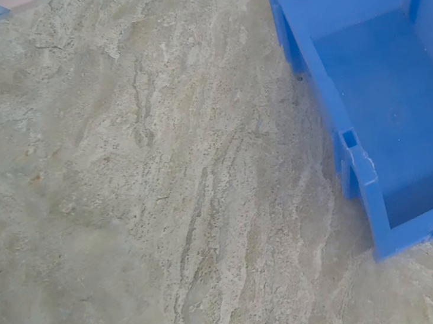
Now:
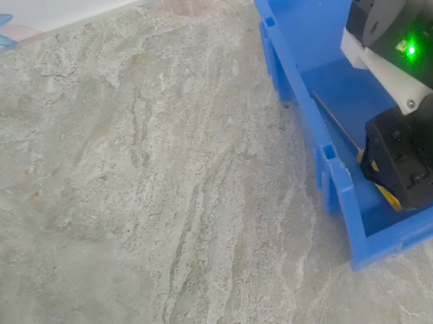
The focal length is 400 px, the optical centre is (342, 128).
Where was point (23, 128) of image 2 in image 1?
[20, 105]
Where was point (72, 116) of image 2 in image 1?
[70, 92]
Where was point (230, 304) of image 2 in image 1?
[244, 295]
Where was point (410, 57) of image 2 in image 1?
moved
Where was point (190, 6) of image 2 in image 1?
out of view
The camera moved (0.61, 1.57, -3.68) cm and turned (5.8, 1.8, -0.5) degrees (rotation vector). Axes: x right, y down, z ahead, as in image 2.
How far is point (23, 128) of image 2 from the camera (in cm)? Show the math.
In image 1: (20, 105)
Lens distortion: small
Without the rotation = (20, 105) rotated by (-5.8, -1.8, 0.5) degrees = (-1, 143)
Disparity in x = -1 - 23 = -24 px
Pixels from centre = -1 - 342 = -343 px
Depth = (focal length × move right - pixels from centre × move ahead) / disparity = (400 × 0.61 - (-343) × (-3.68)) / (-24) = (244 - 1262.24) / (-24) = -1018.24 / (-24) = 42.4 cm
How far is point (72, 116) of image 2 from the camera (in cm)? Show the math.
In image 1: (70, 92)
Lens distortion: small
Without the rotation = (70, 92) rotated by (-5.8, -1.8, 0.5) degrees = (53, 130)
Disparity in x = 53 - 72 = -19 px
Pixels from centre = 53 - 342 = -289 px
Depth = (focal length × move right - pixels from centre × move ahead) / disparity = (400 × 0.61 - (-289) × (-3.68)) / (-19) = (244 - 1063.52) / (-19) = -819.52 / (-19) = 43.1 cm
